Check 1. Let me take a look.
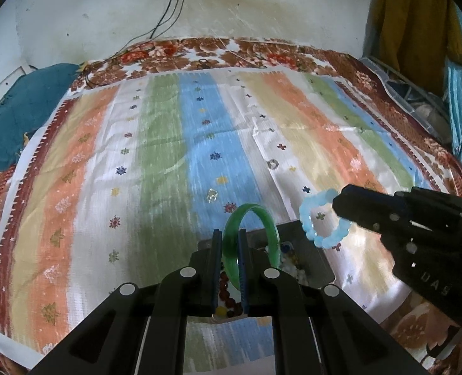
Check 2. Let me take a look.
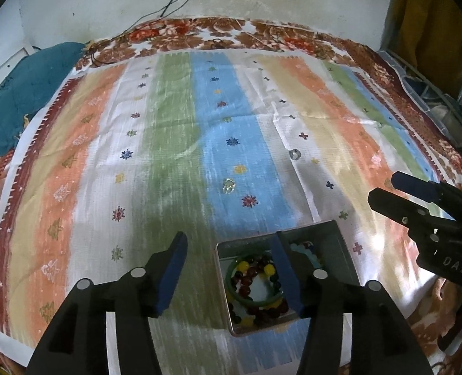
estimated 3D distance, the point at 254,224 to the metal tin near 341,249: 0.120 meters
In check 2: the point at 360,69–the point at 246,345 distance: 1.148 meters
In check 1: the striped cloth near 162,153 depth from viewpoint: 0.372 meters
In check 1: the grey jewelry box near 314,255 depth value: 0.212 meters
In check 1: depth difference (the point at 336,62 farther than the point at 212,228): 0.537 meters
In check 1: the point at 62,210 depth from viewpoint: 0.262 meters
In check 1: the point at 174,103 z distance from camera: 0.484 meters
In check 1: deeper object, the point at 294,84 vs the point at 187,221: The point at 294,84
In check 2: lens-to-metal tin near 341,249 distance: 0.188 meters
